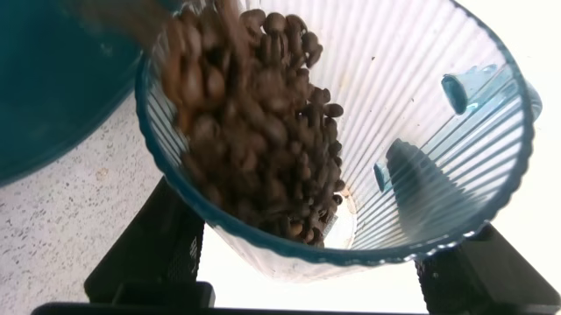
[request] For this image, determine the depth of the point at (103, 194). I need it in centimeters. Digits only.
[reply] 27.2
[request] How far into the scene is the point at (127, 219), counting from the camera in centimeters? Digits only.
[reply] 34.1
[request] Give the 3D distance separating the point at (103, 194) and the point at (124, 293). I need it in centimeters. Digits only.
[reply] 24.9
